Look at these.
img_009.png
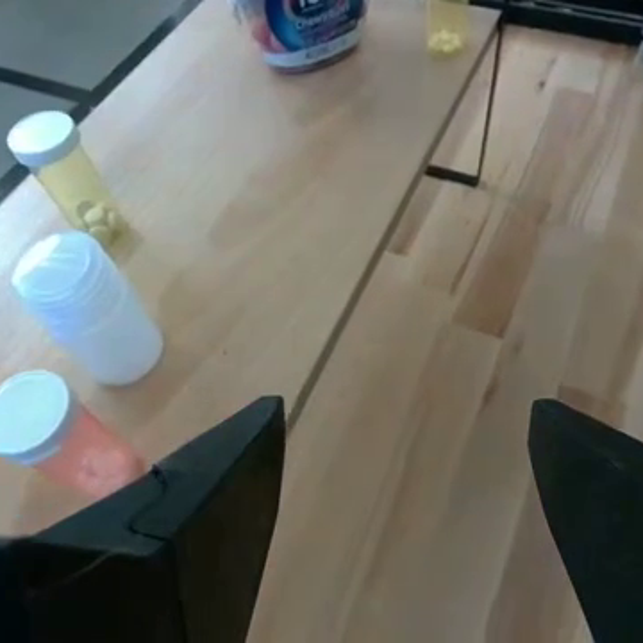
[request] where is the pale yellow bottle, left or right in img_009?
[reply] left
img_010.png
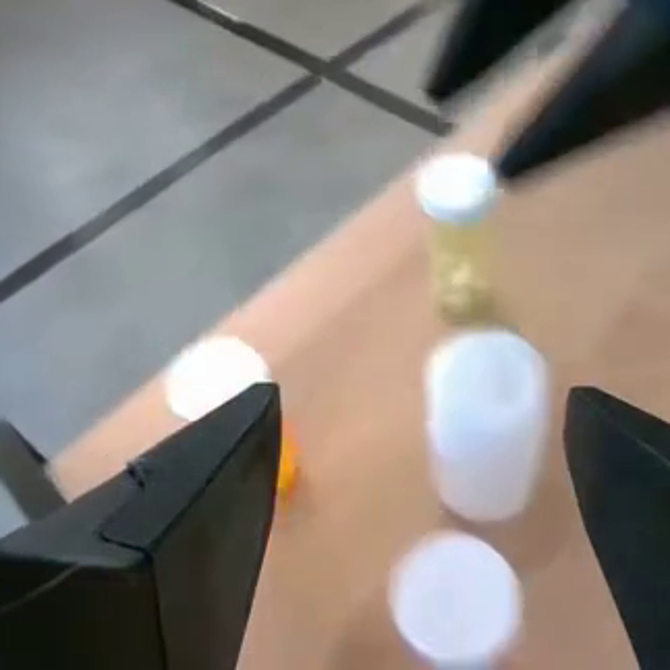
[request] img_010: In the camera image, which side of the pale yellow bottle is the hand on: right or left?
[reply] left
